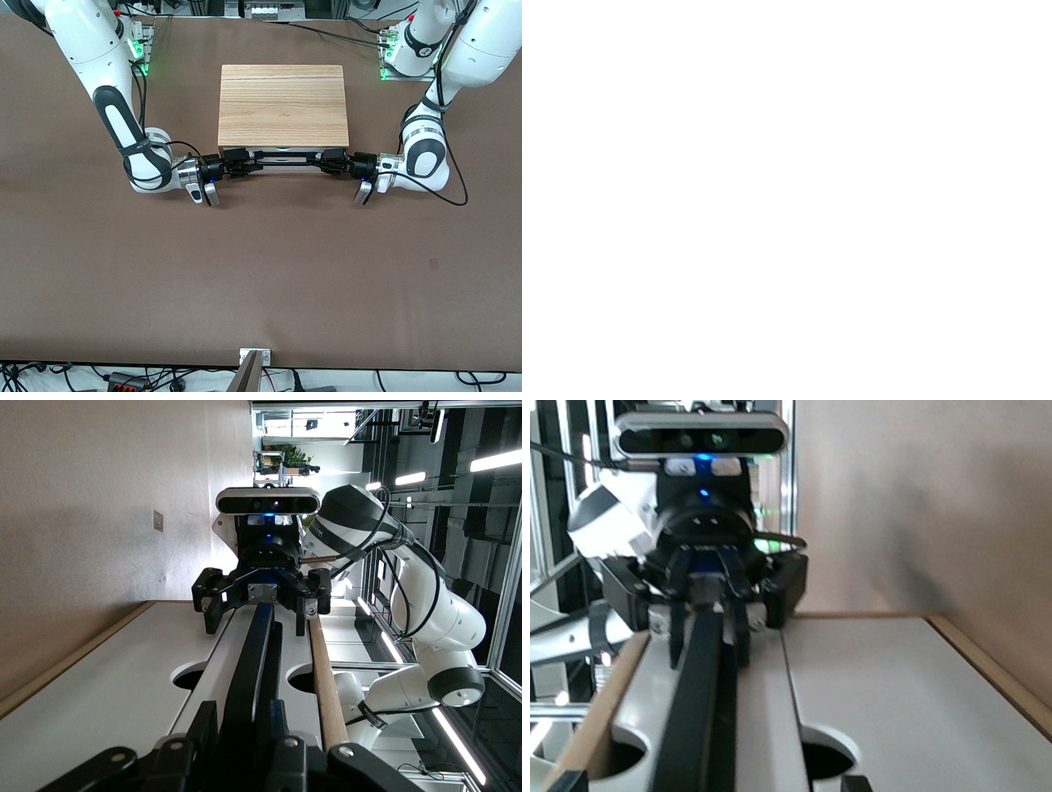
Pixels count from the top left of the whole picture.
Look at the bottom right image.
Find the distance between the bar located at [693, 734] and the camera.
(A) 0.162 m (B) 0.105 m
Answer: A
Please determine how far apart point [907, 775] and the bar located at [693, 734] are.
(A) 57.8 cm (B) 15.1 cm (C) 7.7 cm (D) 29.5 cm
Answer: C
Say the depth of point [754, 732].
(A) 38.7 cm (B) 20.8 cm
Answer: B
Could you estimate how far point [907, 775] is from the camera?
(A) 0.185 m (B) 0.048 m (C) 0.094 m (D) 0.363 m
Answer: A
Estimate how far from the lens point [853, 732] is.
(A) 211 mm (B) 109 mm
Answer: A
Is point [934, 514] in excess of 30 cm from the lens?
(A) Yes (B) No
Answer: A
